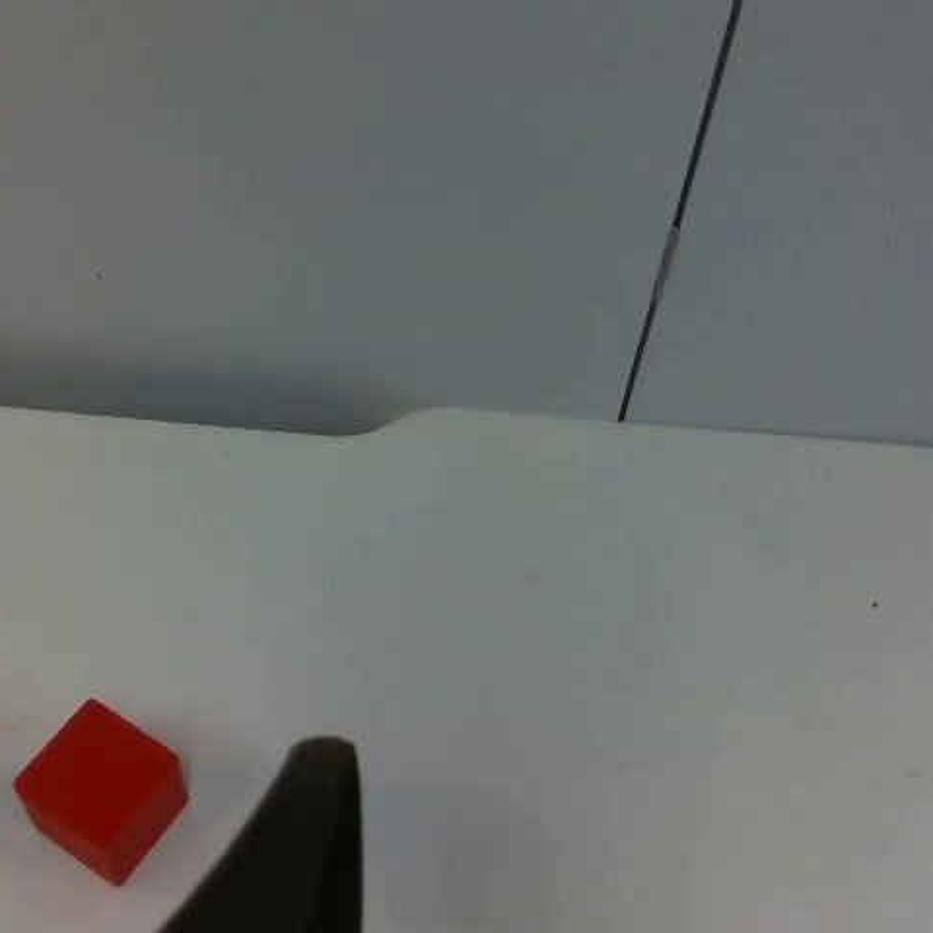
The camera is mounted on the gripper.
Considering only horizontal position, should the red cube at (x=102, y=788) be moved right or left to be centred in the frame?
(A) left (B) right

(B)

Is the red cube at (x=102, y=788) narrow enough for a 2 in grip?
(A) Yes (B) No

(B)

